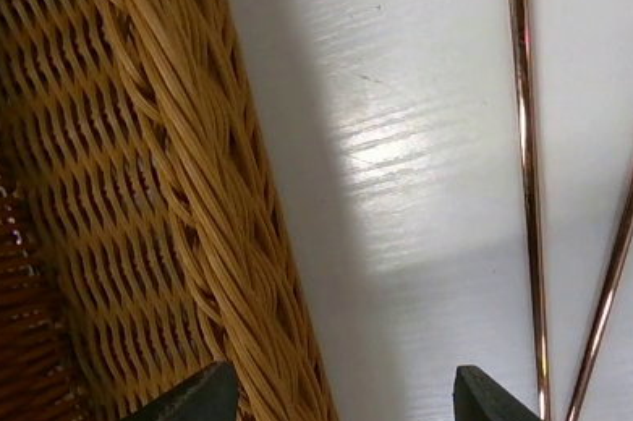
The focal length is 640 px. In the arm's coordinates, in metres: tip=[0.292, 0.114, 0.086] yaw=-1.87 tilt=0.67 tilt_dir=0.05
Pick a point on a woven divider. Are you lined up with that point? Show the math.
Woven divider: pixel (46, 97)
Where the gripper would land if lowered vertically: (408, 302)
Gap right in the image ≈ -0.128 m
Gap up in the image ≈ 0.068 m
Image right, in the arm's axes = (cos(yaw), sin(yaw)) = (cos(-1.87), sin(-1.87)) = (-0.295, -0.956)
Image up, in the arm's axes = (-sin(yaw), cos(yaw)) = (0.956, -0.295)
Move = gap right × image right + gap up × image up = -0.128 × (-0.295, -0.956) + 0.068 × (0.956, -0.295) = (0.103, 0.102) m
New position = tip + move = (0.292, 0.114) + (0.103, 0.102) = (0.395, 0.216) m
Length of the move = √(0.103² + 0.102²) = 0.145 m
Lined up (within 0.02 m)? 0.145 ≥ 0.02, so no
